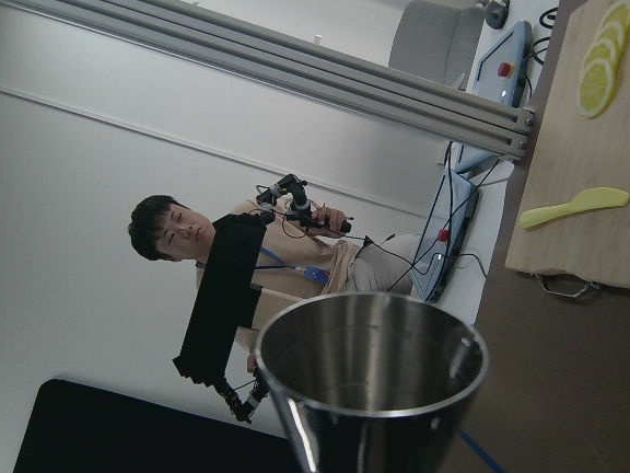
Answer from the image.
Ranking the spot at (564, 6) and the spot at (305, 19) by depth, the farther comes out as the spot at (305, 19).
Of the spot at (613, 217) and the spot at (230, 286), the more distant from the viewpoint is the spot at (230, 286).
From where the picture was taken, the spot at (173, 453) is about 241 cm away.
